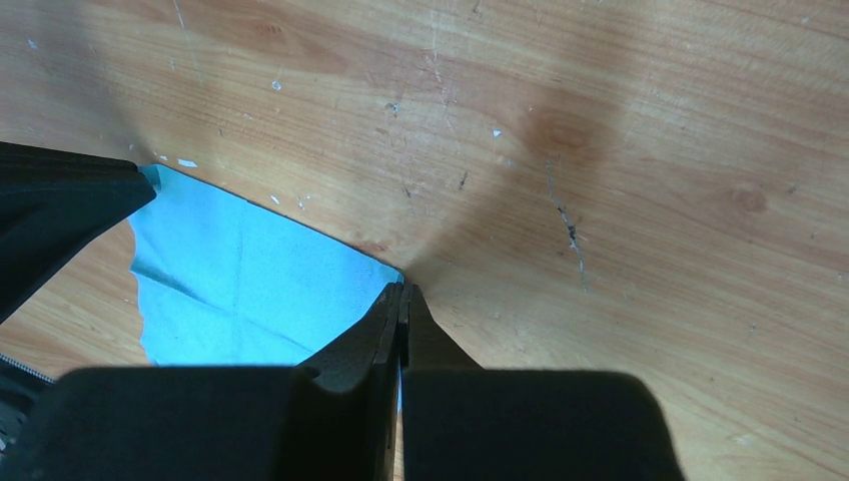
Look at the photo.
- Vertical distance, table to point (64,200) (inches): 1.3
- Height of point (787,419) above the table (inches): 0.0
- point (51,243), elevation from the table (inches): 1.5
